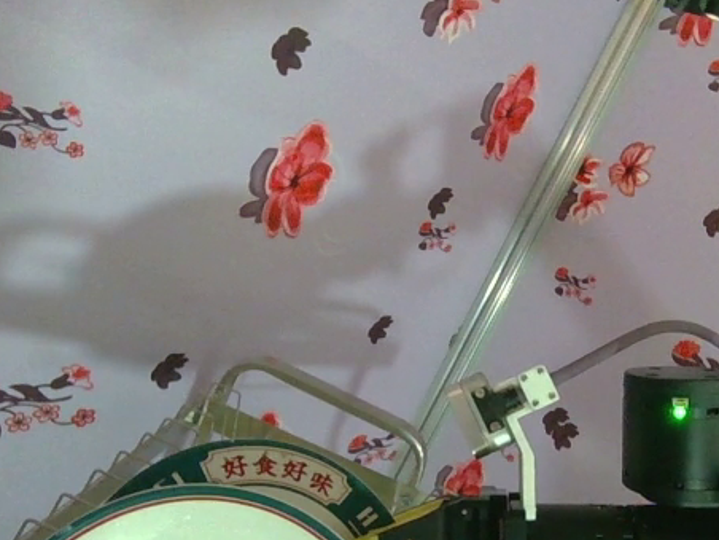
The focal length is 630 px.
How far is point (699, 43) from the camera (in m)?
0.772
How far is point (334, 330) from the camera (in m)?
0.759
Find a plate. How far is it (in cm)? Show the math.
Pixel: (272, 469)
Edge pixels: (155, 463), (380, 501)
Span in pixels = sqrt((380 - 155)^2 + (501 - 463)^2) = 228 px
True span ≈ 11.6 cm
Distance = focal length * true span / span in pixels = 630 * 11.6 / 228 = 32.1 cm
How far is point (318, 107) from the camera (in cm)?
59.7
